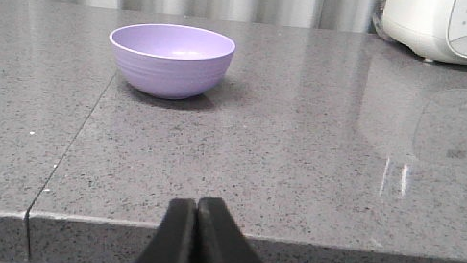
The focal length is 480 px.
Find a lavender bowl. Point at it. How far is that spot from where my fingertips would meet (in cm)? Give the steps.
Where the fingertips would meet: pixel (198, 234), depth ≈ 12.0 cm
Lavender bowl: pixel (172, 62), depth ≈ 45.3 cm
Forward = object depth - fingertip depth = 45.3 - 12.0 = 33.3 cm
Right of the fingertips ≈ -2.5 cm
Down from the fingertips ≈ -8.0 cm
Straight-line distance = √(forward² + right² + down²) = √(33.3² + (-2.5)² + (-8.0)²) = 34.3 cm
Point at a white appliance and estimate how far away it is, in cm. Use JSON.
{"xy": [445, 6], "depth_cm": 68.2}
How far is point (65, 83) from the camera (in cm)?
52.7
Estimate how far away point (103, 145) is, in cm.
40.4
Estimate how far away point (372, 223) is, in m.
0.338
